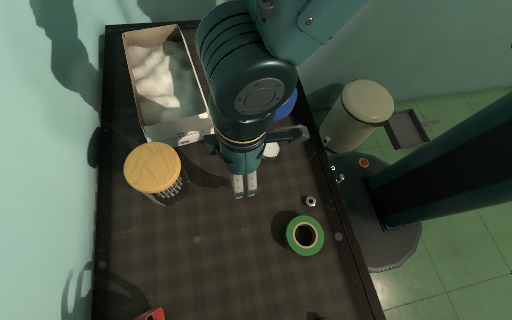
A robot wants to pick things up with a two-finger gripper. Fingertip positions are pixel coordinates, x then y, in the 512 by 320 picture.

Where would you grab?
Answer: [[302, 193], [317, 211]]

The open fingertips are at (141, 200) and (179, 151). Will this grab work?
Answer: Yes

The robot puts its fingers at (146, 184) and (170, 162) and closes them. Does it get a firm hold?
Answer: No

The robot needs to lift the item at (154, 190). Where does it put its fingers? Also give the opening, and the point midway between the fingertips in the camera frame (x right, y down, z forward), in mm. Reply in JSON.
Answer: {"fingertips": [[131, 192], [183, 155]], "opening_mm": 90, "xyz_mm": [-145, 20, 349]}

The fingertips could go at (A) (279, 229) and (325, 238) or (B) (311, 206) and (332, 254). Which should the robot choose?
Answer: A

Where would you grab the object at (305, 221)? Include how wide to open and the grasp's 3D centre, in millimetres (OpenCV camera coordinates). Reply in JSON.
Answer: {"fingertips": [[293, 212], [313, 262]], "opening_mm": 83, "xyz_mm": [78, 128, 390]}

